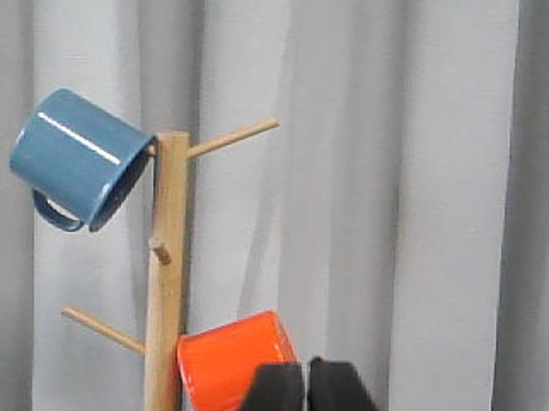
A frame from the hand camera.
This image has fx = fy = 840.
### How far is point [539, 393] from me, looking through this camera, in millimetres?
Depth: 744 millimetres.

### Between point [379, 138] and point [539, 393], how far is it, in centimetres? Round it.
About 27 centimetres.

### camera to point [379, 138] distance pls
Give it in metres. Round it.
0.70 metres, roughly.

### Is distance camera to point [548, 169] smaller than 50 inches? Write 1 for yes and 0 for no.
1

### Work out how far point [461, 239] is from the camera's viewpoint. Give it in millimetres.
I'd say 702 millimetres.

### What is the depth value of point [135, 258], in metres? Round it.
The camera is 0.71 metres from point [135, 258].

